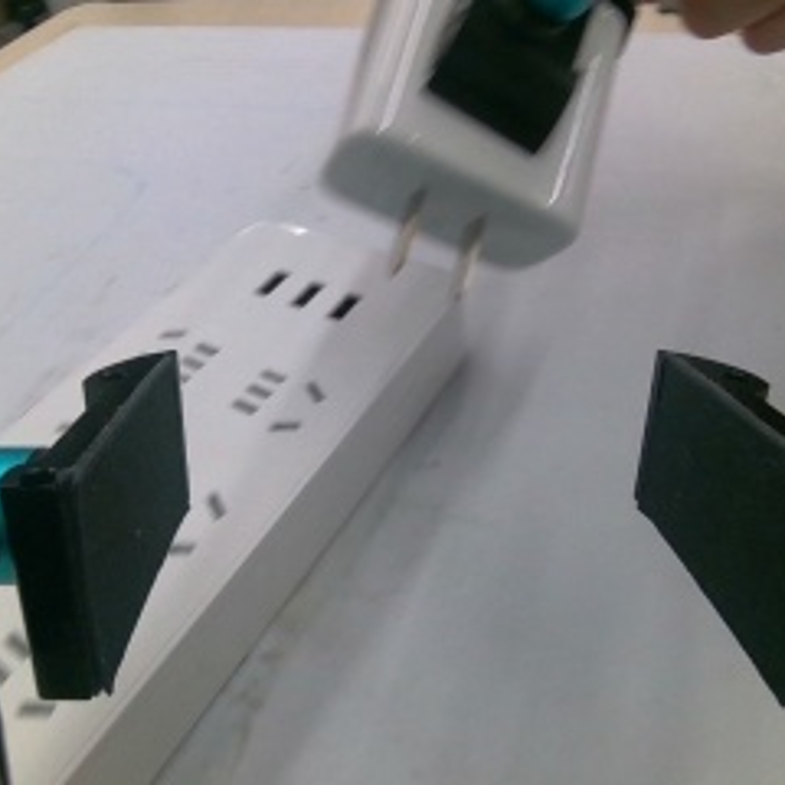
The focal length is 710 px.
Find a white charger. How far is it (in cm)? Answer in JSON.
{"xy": [462, 155], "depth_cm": 11.9}
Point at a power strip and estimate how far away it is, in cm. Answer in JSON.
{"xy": [318, 341], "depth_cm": 21.0}
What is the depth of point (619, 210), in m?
0.29
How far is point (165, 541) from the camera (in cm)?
10.0
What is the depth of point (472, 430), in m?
0.22
